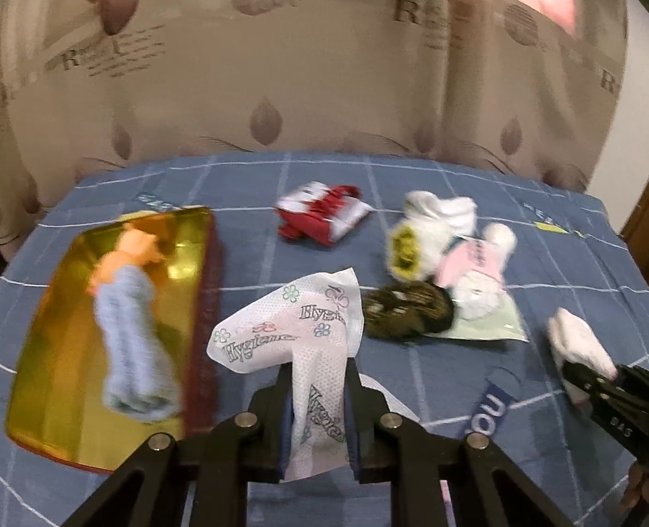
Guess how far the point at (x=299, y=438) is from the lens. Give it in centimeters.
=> 9.5cm
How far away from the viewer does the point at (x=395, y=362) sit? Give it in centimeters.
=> 20.1cm
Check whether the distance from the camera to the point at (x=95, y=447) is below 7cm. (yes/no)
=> No
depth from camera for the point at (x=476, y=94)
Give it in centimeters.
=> 36.3cm
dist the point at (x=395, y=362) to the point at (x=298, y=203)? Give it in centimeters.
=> 17.7cm
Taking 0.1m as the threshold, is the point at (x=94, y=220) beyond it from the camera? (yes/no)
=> Yes
